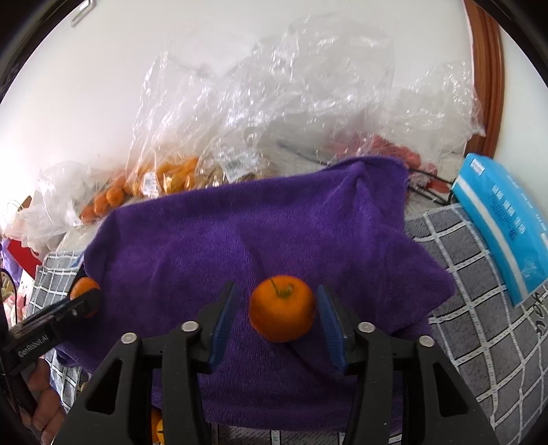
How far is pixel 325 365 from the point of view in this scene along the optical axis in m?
0.109

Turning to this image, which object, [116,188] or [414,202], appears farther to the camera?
[116,188]

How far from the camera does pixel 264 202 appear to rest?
0.217 m

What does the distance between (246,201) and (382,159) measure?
15.0 centimetres

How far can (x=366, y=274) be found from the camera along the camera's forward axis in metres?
0.150

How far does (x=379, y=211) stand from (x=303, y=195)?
0.262 ft

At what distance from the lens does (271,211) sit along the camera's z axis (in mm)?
216

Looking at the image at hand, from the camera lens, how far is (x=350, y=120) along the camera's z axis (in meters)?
0.182

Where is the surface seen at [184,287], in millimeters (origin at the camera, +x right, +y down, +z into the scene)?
(-84, 48, 172)

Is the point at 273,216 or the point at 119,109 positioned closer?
the point at 273,216

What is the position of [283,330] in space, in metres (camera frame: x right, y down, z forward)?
(0.003, 0.055, 0.110)

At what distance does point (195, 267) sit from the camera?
18.6cm

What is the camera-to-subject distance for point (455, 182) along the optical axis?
17.4 cm

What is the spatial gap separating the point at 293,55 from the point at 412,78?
0.246m

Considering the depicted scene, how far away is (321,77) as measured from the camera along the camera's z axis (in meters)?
0.157

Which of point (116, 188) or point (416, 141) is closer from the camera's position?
point (416, 141)

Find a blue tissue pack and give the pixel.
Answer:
(503, 223)

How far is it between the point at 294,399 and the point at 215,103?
33.8 centimetres
